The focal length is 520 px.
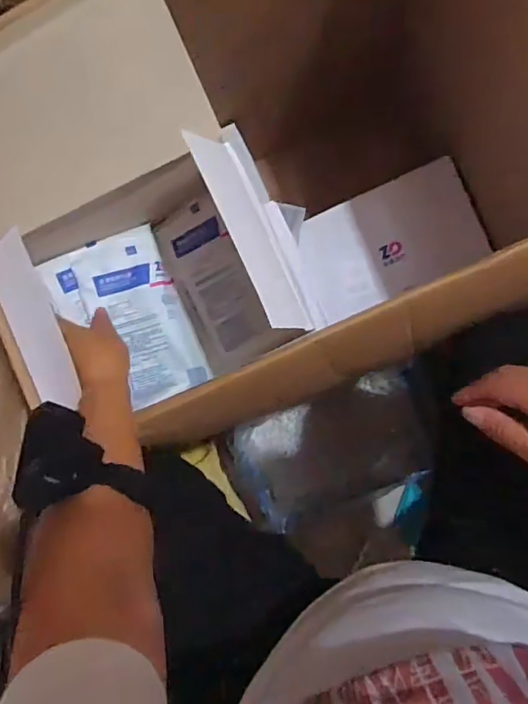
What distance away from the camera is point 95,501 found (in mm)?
328

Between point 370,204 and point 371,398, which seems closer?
point 370,204

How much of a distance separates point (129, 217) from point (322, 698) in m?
0.467

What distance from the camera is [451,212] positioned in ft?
2.582

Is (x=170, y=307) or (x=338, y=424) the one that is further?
(x=338, y=424)

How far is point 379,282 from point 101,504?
596 millimetres

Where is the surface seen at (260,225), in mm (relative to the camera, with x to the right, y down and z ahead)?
(-3, -112, 463)

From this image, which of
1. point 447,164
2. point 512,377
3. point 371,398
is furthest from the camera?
point 371,398

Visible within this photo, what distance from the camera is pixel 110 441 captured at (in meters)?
0.413

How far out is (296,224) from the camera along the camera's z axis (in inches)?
31.90

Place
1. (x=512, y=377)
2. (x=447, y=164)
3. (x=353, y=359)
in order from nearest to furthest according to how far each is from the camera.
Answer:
(x=512, y=377) → (x=353, y=359) → (x=447, y=164)

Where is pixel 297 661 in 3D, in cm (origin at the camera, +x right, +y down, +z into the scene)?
(2.5, 22.9, 38.6)

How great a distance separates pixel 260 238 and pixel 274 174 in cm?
60.2

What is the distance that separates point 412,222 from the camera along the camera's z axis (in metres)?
0.799

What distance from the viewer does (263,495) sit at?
0.912 metres

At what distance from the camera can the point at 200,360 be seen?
57.6 cm

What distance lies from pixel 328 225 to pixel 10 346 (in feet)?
1.634

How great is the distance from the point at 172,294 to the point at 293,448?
1.664 ft

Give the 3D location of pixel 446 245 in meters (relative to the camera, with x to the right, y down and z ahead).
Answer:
(0.279, -0.162, 0.798)

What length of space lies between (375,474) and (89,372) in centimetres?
65.7

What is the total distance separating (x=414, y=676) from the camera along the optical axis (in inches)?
11.31

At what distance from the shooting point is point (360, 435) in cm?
96.2

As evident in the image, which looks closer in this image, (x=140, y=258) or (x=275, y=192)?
(x=140, y=258)
